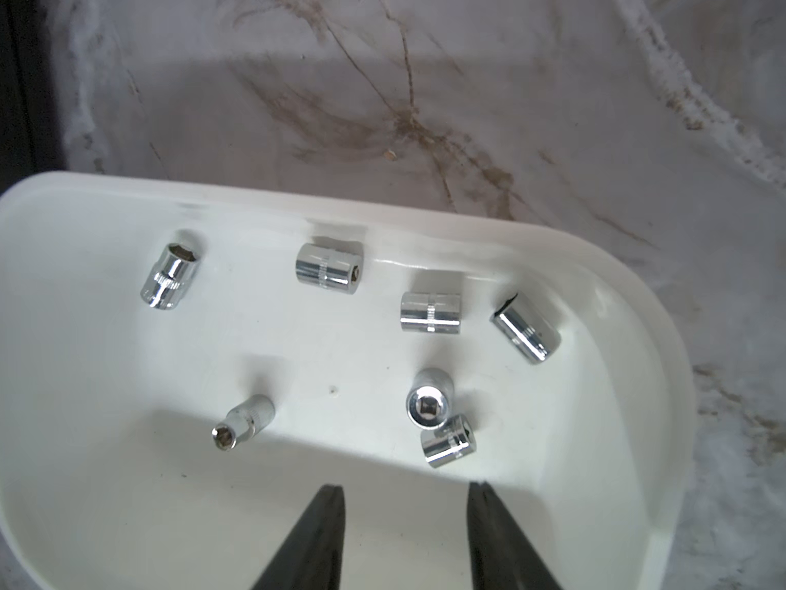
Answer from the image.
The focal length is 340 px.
Coming at the short socket at pixel 170,276 from the side opposite the gripper: is that from the left or right in the image?

left

If the short socket at pixel 170,276 should be pushed toward the chrome socket at pixel 518,319, do the fingers go on its left or right side in the camera image?

left

